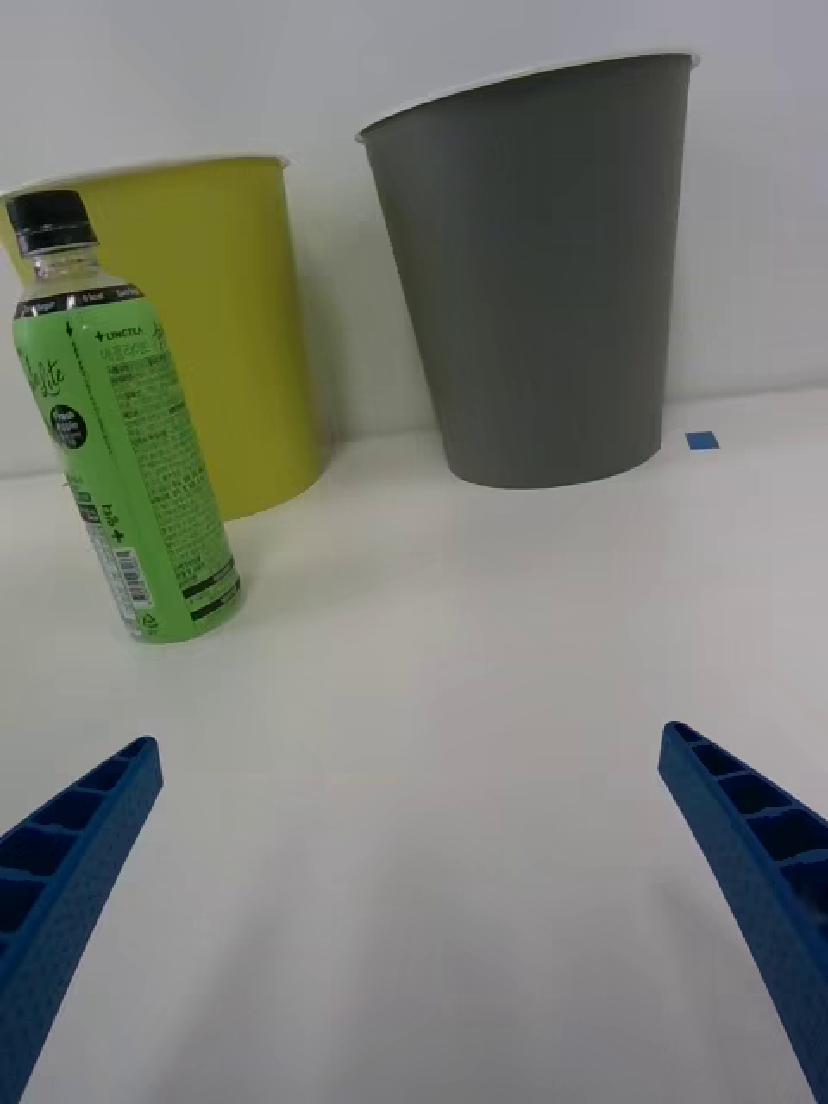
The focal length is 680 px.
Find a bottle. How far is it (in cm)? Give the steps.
Location: (104, 376)
Edges: (37, 194), (197, 634)
Size in the image = √((197 − 37)² + (634 − 194)²) = 468 px
True size ≈ 20.4 cm
Distance from the camera = focal length × true size / size in the image = 680 × 20.4 / 468 = 29.6 cm
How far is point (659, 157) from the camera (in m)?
0.37
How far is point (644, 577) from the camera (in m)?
0.33
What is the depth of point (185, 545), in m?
0.33
